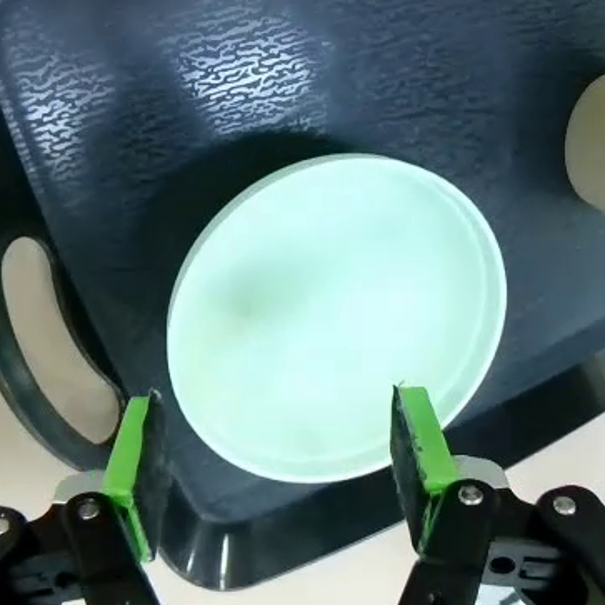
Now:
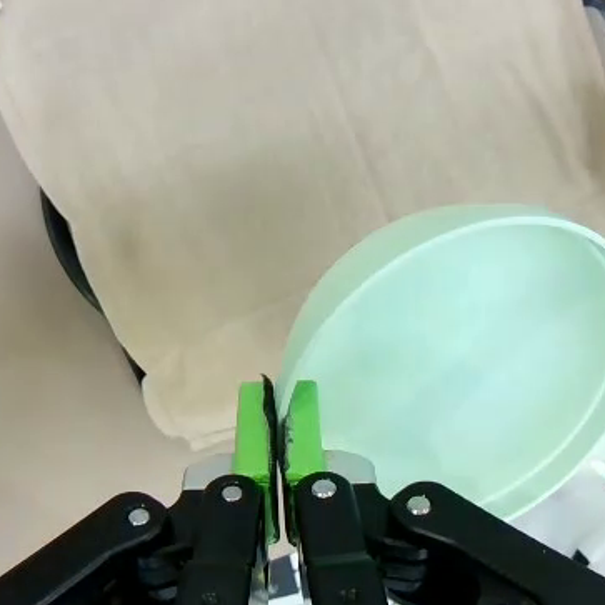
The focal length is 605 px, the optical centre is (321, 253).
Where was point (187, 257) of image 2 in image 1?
hidden
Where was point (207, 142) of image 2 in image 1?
hidden
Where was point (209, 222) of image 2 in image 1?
hidden
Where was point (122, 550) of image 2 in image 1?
on the gripper
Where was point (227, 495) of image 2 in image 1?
on the gripper
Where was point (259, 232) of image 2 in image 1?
hidden
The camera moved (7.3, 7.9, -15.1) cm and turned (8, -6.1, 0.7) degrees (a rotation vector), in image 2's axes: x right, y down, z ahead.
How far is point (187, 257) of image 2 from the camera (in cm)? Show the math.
Same point in image 1: hidden, so can't triangulate
Estimated depth ≈ 38.2 cm
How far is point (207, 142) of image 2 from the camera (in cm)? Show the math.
Same point in image 1: hidden, so can't triangulate
Estimated depth ≈ 37.2 cm
